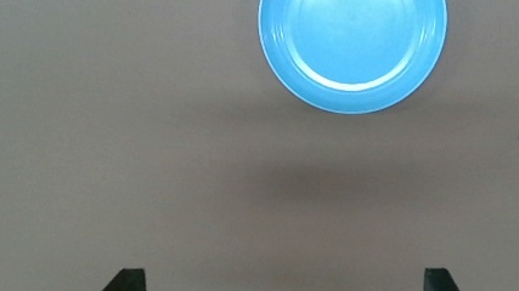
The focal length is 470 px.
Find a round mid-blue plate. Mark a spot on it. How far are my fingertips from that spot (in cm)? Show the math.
Where the fingertips would meet: pixel (286, 278), depth: about 16.4 cm
Round mid-blue plate: pixel (354, 11), depth: about 51.0 cm
Ahead = object depth - fingertip depth = 51.0 - 16.4 = 34.6 cm
Right of the fingertips: about 5.2 cm
Down from the fingertips: about -15.9 cm
Straight-line distance = sqrt(ahead^2 + right^2 + down^2) = sqrt(34.6^2 + 5.2^2 + (-15.9)^2) = 38.4 cm
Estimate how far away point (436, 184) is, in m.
0.547
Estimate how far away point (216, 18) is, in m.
0.526
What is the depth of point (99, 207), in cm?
58.0
